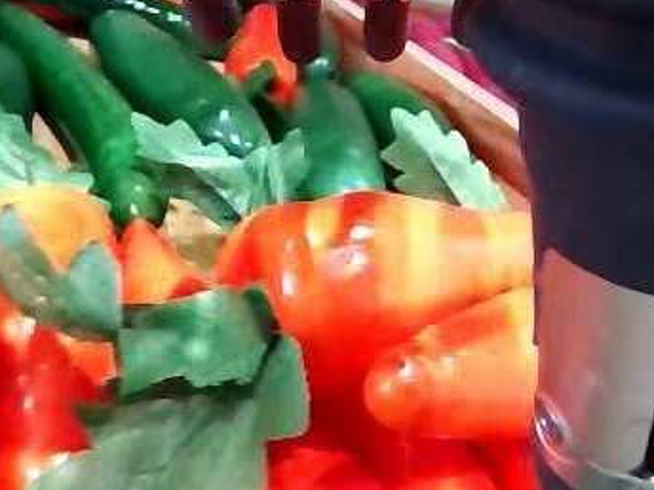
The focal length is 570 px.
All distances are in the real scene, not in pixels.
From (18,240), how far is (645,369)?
0.117 metres

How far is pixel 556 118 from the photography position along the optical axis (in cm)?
5.8

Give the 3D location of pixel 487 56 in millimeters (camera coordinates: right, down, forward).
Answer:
(18, -21, 62)

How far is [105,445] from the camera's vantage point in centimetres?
11.2

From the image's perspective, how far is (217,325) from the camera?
0.121m

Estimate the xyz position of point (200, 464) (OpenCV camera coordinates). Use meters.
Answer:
(-0.023, 0.039, 0.110)

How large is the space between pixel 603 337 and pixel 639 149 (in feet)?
0.089

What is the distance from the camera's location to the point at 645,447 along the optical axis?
7.7cm

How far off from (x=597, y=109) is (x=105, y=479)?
0.332 ft

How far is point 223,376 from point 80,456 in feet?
0.091

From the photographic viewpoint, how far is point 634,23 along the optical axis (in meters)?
0.049

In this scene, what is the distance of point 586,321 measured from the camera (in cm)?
7.2

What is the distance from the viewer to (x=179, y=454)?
11.1 cm

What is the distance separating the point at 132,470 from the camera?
0.110 metres

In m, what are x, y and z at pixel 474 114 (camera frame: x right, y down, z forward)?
(0.088, -0.078, 0.331)

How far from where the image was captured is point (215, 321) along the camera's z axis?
0.397ft
